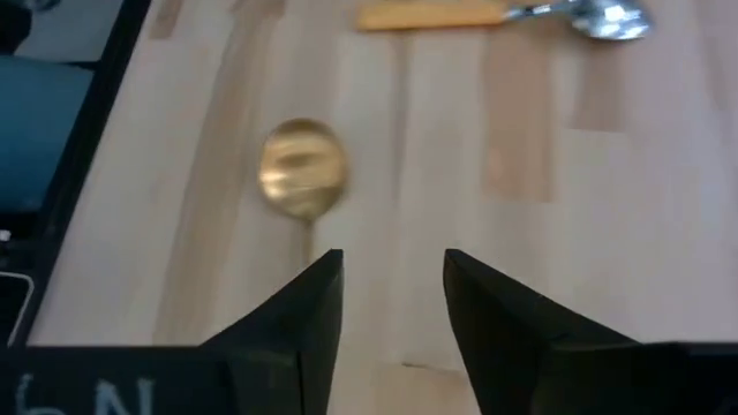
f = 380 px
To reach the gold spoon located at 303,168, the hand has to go left.
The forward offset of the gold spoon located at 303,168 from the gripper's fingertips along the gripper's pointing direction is 4.0 in.
